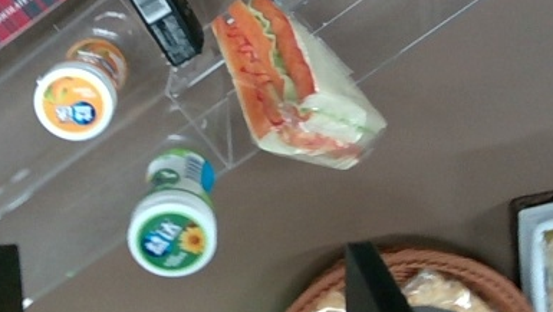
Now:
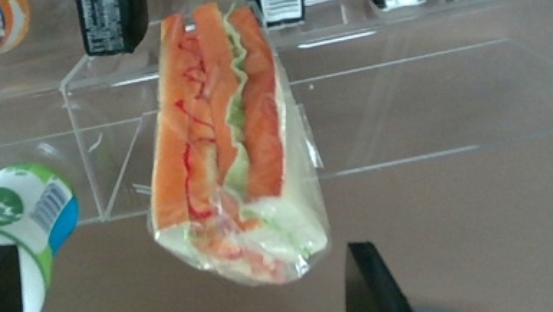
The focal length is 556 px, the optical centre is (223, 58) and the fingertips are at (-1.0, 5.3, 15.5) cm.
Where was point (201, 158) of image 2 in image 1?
[267, 93]
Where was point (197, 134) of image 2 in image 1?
[260, 81]
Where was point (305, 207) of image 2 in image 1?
[337, 95]
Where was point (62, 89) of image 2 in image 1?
[168, 95]
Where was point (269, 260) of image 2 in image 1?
[341, 142]
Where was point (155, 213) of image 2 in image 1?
[253, 132]
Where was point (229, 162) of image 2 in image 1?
[282, 87]
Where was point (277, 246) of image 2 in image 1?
[335, 125]
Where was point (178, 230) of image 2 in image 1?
[270, 135]
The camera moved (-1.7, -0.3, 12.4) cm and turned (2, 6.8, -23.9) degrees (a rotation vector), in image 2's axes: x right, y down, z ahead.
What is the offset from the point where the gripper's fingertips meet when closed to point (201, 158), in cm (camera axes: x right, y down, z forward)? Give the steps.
Match in image 1: (267, 93)
Lens distortion: small
Corrected for the turn = (267, 93) rotated by (-2, -6.8, 23.9) degrees = (181, 113)
Shift in y = 113 - 158 = -45 px
Pixels from centre = 113 - 58 = 55 px
Depth = (focal length · move down - pixels from centre · move ahead) / shift = (556 · (-0.3) - 55 · 12.4) / (-45) = (-166.8 - 682) / (-45) = -848.8 / (-45) = 18.9 cm
Right of the camera = (x - centre x) · depth / focal length = (201 - 223) · 18.9 / 556 = -0.7 cm
Down from the camera = (y - centre y) · depth / focal length = (158 - 58) · 18.9 / 556 = 3.4 cm
From the fingertips = (right, down, depth) - fingertips = (-0.7, 3.4, 18.9) - (-1.0, 5.3, 15.5) = (0.3, -1.9, 3.4) cm
Between the fingers? no
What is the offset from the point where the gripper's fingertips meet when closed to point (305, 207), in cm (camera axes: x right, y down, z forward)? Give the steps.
Match in image 1: (337, 95)
Lens distortion: small
Corrected for the turn = (337, 95) rotated by (-2, -6.8, 23.9) degrees = (243, 142)
Shift in y = 142 - 207 = -65 px
Pixels from centre = 142 - 58 = 84 px
Depth = (focal length · move down - pixels from centre · move ahead) / shift = (556 · (-0.3) - 84 · 12.4) / (-65) = (-166.8 - 1041.6) / (-65) = -1208.4 / (-65) = 18.6 cm
Right of the camera = (x - centre x) · depth / focal length = (305 - 223) · 18.6 / 556 = 2.7 cm
Down from the camera = (y - centre y) · depth / focal length = (207 - 58) · 18.6 / 556 = 5.0 cm
From the fingertips = (right, down, depth) - fingertips = (2.7, 5.0, 18.6) - (-1.0, 5.3, 15.5) = (3.7, -0.3, 3.1) cm
Between the fingers? no
